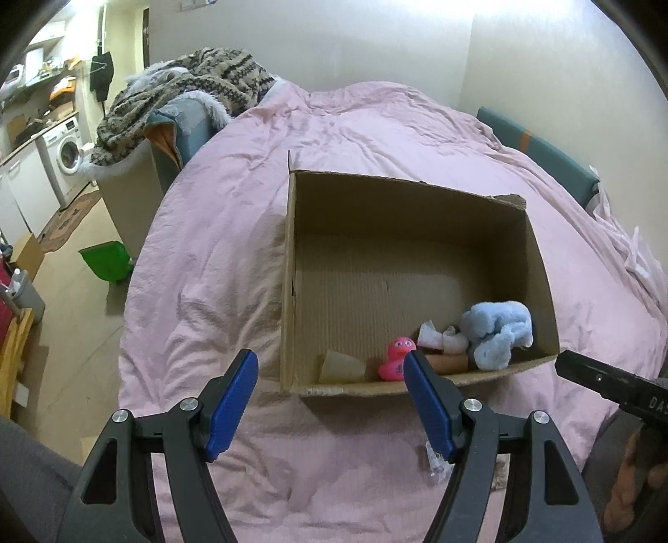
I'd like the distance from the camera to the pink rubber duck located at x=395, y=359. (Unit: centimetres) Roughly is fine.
approximately 23 centimeters
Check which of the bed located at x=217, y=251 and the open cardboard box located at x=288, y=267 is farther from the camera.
the bed
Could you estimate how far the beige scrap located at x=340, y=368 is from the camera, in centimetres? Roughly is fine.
approximately 24 centimeters
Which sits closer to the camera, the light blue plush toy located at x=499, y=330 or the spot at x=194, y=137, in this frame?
the light blue plush toy located at x=499, y=330
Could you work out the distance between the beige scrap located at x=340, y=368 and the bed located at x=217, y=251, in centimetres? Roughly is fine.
approximately 23 centimeters
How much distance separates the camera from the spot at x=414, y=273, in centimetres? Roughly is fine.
approximately 31 centimeters
